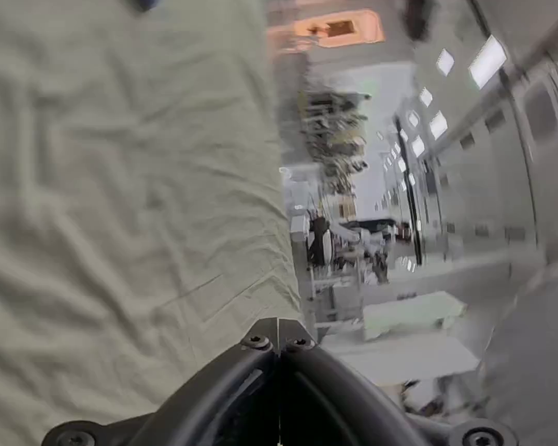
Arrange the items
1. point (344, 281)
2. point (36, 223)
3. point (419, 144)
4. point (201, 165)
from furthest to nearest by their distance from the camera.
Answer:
point (419, 144) → point (344, 281) → point (201, 165) → point (36, 223)

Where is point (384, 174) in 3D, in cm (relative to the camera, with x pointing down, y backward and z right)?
(-117.6, -693.7, 261.9)

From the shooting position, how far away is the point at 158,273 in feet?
1.29

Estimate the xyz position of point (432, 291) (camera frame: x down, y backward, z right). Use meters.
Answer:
(1.440, -5.401, 3.108)

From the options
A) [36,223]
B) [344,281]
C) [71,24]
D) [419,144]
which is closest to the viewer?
[36,223]

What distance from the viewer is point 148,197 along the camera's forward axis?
392mm

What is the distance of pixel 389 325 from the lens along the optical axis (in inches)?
146.95

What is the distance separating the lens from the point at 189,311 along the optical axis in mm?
450

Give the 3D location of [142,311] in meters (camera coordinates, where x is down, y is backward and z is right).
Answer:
(0.118, -0.346, -0.175)

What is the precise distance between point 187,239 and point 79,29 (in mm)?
359

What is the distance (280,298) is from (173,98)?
2.205 feet

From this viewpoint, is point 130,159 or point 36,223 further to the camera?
point 130,159

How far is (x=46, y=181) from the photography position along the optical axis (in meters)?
0.23

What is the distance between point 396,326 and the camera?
370.5 cm

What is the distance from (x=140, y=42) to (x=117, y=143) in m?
0.18

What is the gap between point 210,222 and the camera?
56.3cm

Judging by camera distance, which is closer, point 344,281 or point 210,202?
point 210,202

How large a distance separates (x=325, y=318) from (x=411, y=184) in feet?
13.82

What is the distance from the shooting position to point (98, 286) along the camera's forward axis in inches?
11.05

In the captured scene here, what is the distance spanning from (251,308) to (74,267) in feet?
1.60

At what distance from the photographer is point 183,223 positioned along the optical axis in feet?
1.55

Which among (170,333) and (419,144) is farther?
(419,144)

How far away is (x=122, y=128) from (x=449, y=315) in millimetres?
4364
